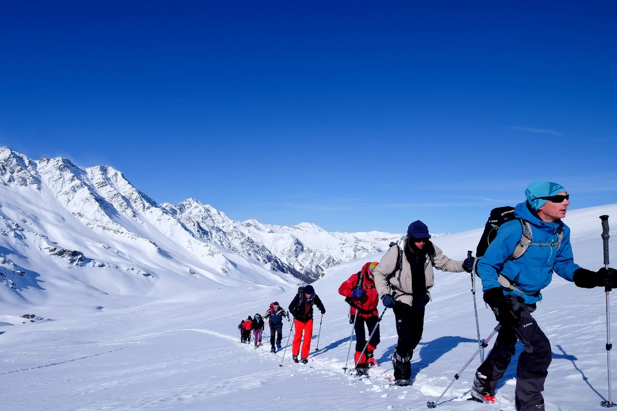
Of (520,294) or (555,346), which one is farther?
(555,346)

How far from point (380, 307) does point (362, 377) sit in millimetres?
17932

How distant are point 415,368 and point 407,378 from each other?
57.8 inches

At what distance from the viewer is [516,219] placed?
4380 mm

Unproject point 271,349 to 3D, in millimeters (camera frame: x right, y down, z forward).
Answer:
(-1573, 6006, 16786)

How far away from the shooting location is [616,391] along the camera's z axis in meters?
4.70

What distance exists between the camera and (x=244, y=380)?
968 cm

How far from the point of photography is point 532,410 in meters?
4.15

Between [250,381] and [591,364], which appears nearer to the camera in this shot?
[591,364]

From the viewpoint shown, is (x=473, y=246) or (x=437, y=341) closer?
(x=437, y=341)

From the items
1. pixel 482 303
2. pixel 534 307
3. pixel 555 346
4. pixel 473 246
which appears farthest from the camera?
pixel 473 246

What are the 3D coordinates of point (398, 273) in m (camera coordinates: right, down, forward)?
(1.42, 1.08, 6.52)

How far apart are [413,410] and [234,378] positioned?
6237 millimetres

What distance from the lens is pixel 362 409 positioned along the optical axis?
551cm

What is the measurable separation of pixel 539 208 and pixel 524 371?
167 centimetres

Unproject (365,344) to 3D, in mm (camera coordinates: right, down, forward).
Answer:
(1100, 2728, 7972)

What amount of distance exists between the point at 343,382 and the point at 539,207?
507cm

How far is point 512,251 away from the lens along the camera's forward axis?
14.3ft

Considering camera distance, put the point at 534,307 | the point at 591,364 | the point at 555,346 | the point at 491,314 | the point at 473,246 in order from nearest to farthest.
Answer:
the point at 534,307
the point at 591,364
the point at 555,346
the point at 491,314
the point at 473,246

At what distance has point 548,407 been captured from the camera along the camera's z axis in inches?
171

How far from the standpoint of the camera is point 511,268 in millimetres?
4415

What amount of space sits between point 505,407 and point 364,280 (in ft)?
14.4

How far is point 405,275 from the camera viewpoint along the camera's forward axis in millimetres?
6418
